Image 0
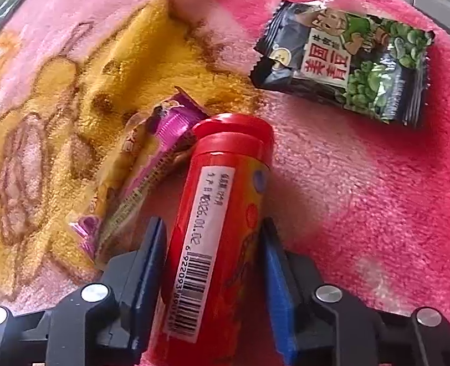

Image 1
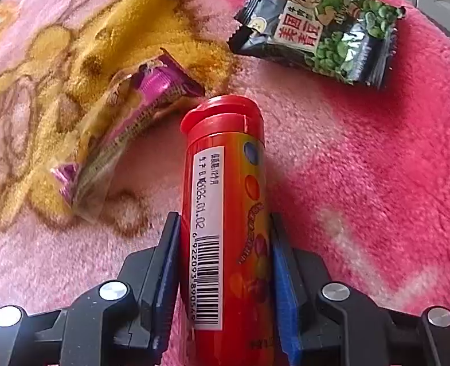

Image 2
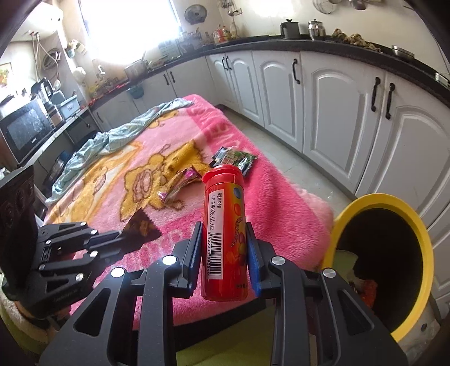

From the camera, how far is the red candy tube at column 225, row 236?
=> 3.9 inches
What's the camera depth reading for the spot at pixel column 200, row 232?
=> 4.2 inches
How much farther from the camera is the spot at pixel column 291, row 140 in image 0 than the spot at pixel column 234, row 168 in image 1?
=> 1.1 inches
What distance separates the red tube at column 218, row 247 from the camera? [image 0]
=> 4.0 inches
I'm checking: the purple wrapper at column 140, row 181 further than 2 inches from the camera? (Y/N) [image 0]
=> Y
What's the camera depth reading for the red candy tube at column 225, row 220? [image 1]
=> 4.1 inches
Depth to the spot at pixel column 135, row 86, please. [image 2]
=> 49.7 inches
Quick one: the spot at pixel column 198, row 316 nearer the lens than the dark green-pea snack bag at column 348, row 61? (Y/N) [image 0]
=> Y
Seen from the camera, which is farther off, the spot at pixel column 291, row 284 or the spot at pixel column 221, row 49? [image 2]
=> the spot at pixel column 221, row 49
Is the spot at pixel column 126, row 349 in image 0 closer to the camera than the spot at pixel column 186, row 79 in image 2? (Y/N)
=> Y
